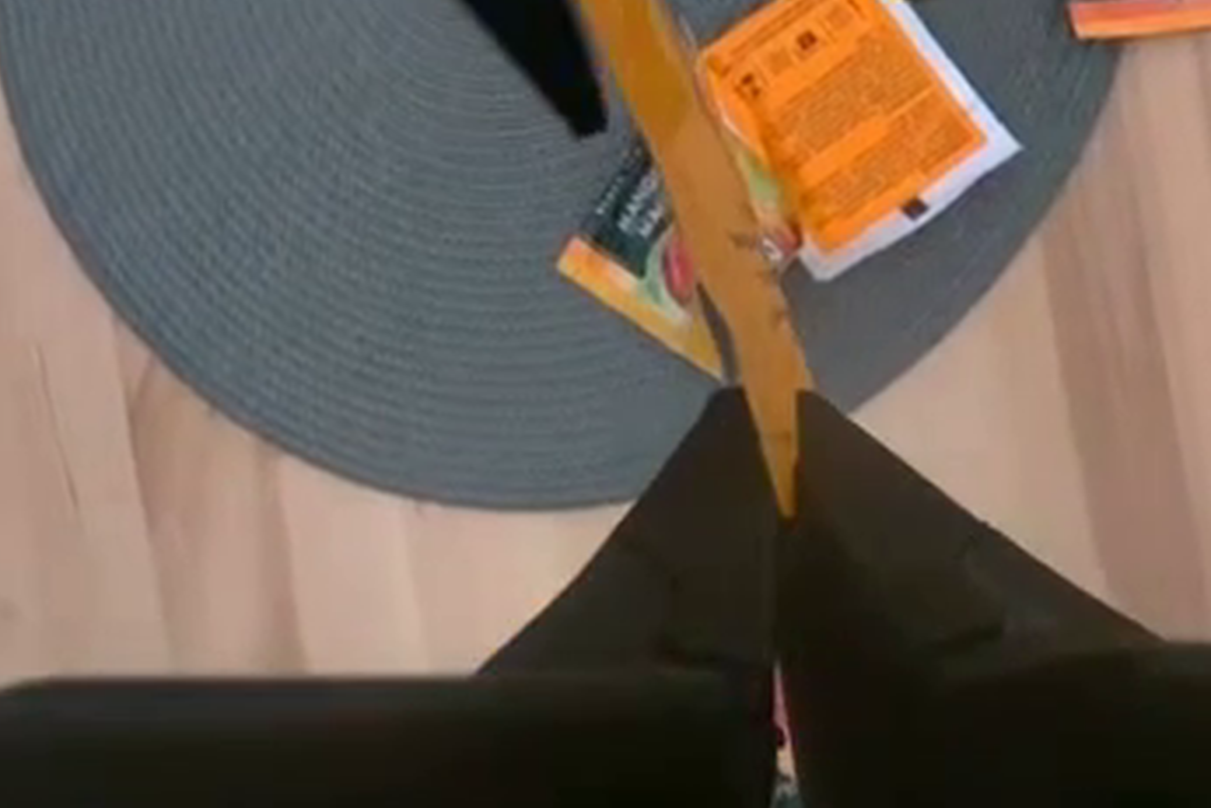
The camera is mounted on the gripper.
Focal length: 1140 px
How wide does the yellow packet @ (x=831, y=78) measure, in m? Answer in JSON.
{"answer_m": 0.077}
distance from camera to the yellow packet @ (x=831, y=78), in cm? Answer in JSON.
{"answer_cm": 32.4}
